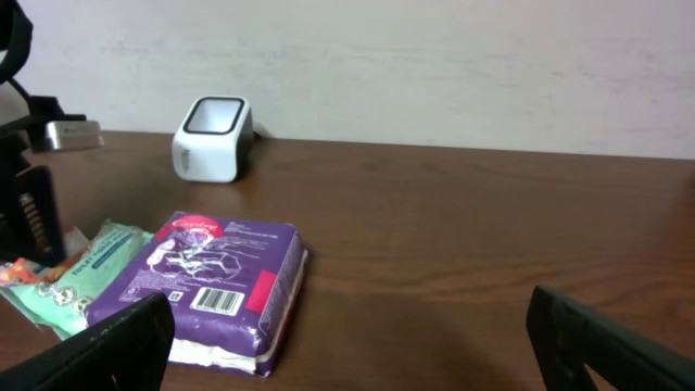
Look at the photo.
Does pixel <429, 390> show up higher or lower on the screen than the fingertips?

lower

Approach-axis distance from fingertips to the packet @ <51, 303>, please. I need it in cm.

12.4 cm

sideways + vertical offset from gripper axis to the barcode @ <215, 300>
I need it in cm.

8.7 cm left; 9.1 cm down

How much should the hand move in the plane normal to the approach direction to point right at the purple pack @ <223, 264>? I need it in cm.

9.1 cm left; 8.6 cm down

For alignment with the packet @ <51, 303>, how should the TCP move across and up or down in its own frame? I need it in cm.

21.4 cm left; 10.7 cm down

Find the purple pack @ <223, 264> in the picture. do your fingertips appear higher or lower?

lower

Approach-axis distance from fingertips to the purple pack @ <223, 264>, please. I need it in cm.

14.4 cm

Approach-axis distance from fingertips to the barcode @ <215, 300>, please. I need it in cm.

11.1 cm

